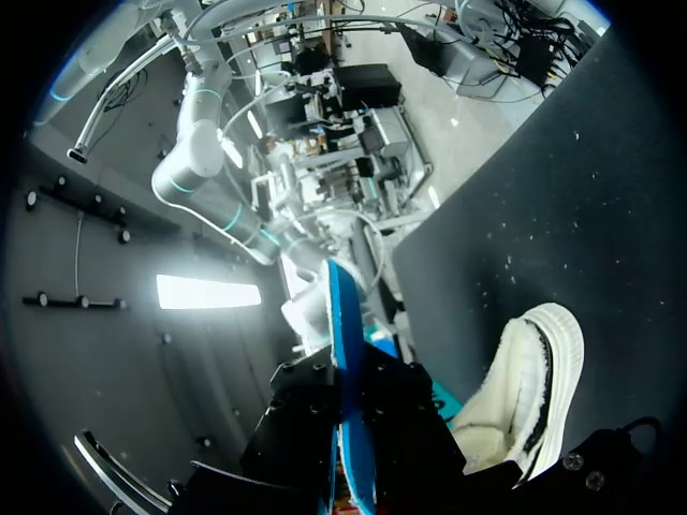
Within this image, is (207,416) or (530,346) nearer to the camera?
(530,346)

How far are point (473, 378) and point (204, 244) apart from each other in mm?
3709

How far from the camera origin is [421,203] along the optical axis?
6.686 feet

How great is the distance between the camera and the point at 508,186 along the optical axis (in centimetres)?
16.8

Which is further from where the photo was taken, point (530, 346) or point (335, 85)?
point (335, 85)

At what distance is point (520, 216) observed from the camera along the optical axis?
0.164 meters

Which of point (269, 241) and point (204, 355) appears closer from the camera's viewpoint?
point (269, 241)

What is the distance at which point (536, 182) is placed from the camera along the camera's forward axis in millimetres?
131

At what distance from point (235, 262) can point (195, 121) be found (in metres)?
4.140

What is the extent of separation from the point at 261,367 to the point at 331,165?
412.3 centimetres

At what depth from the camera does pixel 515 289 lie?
7.53 inches

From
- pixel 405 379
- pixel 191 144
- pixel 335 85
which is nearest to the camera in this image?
pixel 405 379

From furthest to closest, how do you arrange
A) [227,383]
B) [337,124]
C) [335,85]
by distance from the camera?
1. [227,383]
2. [337,124]
3. [335,85]

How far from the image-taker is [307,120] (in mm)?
1866

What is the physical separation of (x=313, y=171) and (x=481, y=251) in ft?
6.932

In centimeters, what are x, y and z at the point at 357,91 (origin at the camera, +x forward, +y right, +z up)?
(156.0, 6.8, 149.6)

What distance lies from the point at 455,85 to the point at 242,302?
3288mm

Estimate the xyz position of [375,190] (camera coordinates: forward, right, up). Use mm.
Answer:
(3211, 368, 1079)

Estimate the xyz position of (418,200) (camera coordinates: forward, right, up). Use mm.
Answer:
(2099, 666, 625)

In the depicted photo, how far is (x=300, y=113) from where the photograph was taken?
1.762m

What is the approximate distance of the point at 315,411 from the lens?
0.066 metres

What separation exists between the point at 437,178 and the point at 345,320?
70.33 inches

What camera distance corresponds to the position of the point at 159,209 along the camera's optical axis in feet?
6.372
